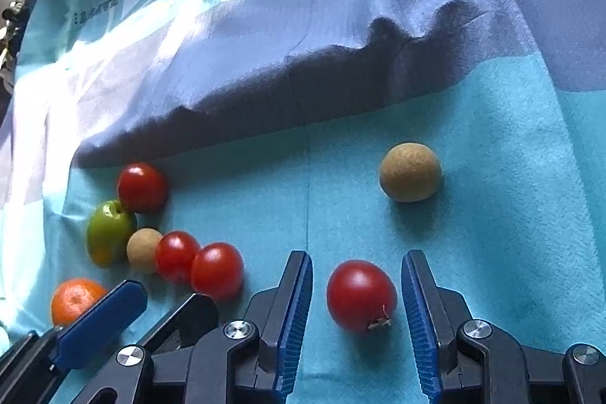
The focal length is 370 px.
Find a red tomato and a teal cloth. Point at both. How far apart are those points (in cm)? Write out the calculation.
Red tomato: at (362, 294), depth ~ 13.0 cm
Teal cloth: at (509, 247), depth ~ 12.4 cm
Gap in the image plane ~ 5.7 cm
Depth gap = 13.0 - 12.4 = 0.6 cm
Straight-line distance = sqrt(gap in the image plane**2 + depth gap**2) = sqrt(5.7**2 + 0.6**2) = 5.7 cm
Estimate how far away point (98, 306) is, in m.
0.119
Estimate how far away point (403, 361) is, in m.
0.133
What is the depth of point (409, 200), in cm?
15.6
